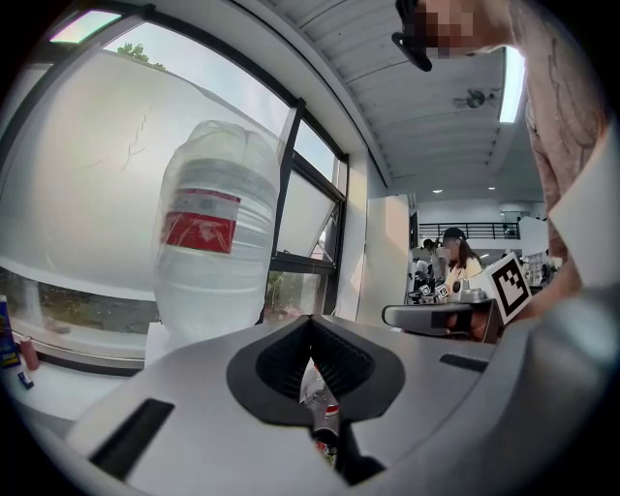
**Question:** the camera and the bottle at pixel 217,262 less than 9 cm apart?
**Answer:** No

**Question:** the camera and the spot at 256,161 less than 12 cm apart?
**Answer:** No

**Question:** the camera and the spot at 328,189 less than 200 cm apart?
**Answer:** Yes

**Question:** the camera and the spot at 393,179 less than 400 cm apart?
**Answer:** Yes

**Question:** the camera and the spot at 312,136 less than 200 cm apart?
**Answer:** Yes

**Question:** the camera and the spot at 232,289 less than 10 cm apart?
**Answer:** No

